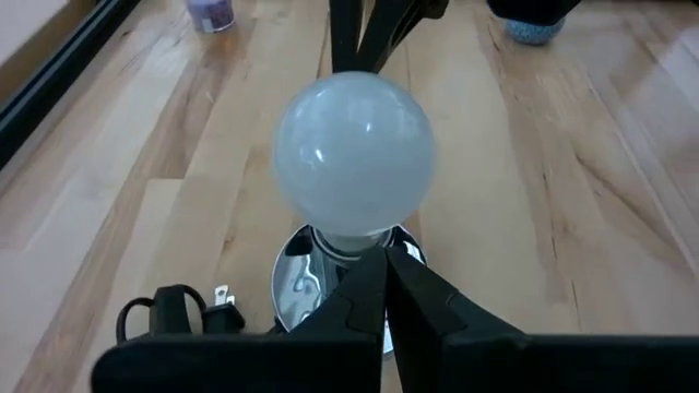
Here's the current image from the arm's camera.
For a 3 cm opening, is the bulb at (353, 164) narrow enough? No
